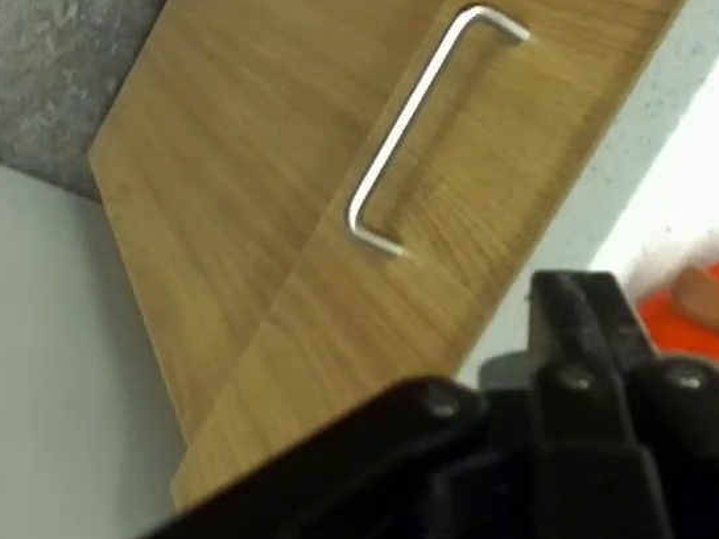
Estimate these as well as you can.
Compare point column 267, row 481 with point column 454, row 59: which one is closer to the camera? point column 267, row 481
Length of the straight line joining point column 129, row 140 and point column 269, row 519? about 83.2 cm
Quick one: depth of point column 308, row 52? about 61.1 cm
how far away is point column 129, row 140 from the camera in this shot about 89.5 cm
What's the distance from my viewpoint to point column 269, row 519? about 10.1 cm
